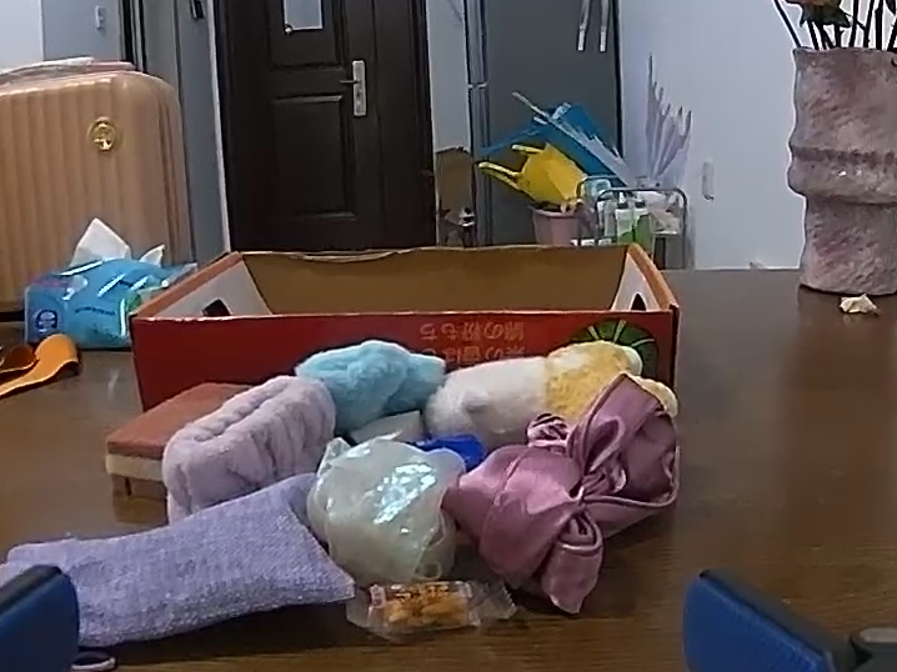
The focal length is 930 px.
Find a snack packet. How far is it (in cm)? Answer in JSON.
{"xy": [426, 603], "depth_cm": 33.0}
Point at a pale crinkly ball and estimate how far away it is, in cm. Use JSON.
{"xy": [382, 507], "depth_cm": 34.3}
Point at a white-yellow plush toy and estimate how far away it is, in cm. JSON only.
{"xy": [535, 386], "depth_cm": 47.1}
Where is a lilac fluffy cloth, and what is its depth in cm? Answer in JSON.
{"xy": [247, 451], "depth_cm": 40.2}
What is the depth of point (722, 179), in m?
1.998
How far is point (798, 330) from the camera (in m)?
0.708
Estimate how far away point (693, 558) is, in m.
0.374
